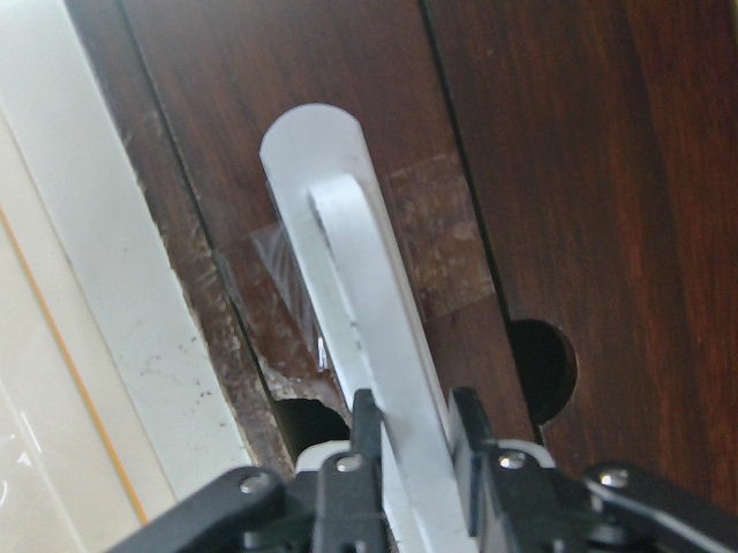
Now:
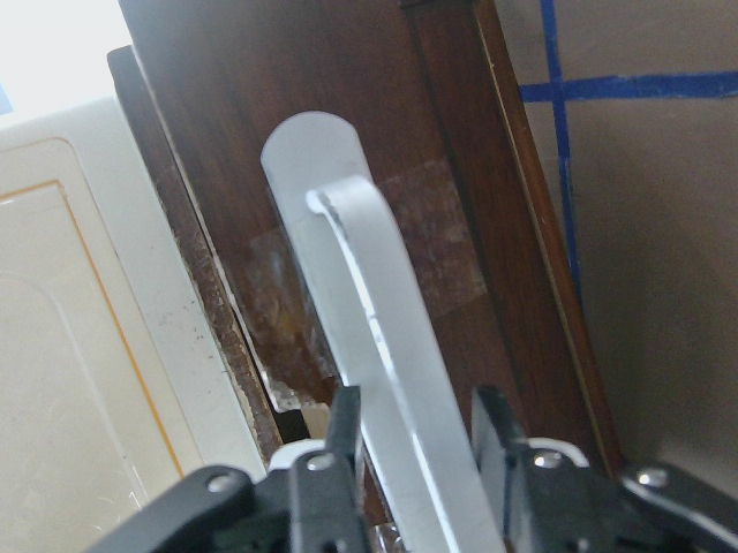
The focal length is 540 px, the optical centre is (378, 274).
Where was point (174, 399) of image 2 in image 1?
[166, 486]
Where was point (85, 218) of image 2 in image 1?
[15, 199]
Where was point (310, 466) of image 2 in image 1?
on the gripper
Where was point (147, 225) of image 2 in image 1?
[115, 212]
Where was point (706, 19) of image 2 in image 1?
out of view
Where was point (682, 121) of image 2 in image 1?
out of view
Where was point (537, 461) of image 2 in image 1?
on the gripper
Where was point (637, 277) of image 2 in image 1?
out of view
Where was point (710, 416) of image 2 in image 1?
out of view
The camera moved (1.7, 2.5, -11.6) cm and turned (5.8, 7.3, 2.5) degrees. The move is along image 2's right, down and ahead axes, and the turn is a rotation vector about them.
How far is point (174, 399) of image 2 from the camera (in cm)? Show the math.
Same point in image 1: (166, 486)
Lens distortion: small
Without the rotation = (166, 486) rotated by (-5.8, -7.3, -2.5) degrees = (81, 580)
Disparity in y = 580 - 399 = 181 px
Pixels from centre = 580 - 274 = 306 px
Depth = (focal length * move down - pixels from centre * move ahead) / disparity = (540 * 2.5 - 306 * (-11.6)) / 181 = (1350 - (-3549.6)) / 181 = 4899.6 / 181 = 27.1 cm
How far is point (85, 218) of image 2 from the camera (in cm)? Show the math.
Same point in image 1: (15, 199)
Lens distortion: small
Without the rotation = (15, 199) rotated by (-5.8, -7.3, -2.5) degrees = (-93, 268)
Disparity in x = -93 - 85 = -178 px
Pixels from centre = -93 - 378 = -471 px
Depth = (focal length * move right - pixels from centre * move ahead) / disparity = (540 * 1.7 - (-471) * (-11.6)) / (-178) = (918 - 5463.6) / (-178) = -4545.6 / (-178) = 25.5 cm
